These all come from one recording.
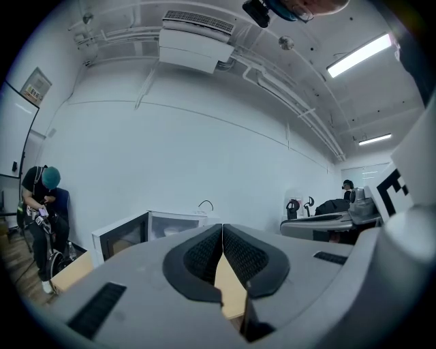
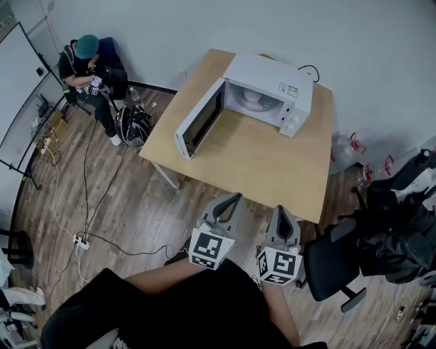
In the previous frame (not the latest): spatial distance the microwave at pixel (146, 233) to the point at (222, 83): 6.9 feet
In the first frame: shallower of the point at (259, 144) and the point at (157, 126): the point at (157, 126)
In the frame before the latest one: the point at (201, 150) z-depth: 3.8 feet
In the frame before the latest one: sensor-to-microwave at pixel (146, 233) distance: 1.4 feet
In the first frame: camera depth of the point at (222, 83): 4.6 feet
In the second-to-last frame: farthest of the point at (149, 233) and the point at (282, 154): the point at (282, 154)
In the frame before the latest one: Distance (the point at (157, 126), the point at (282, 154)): 6.3 feet
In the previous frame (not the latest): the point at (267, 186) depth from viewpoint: 4.7 feet
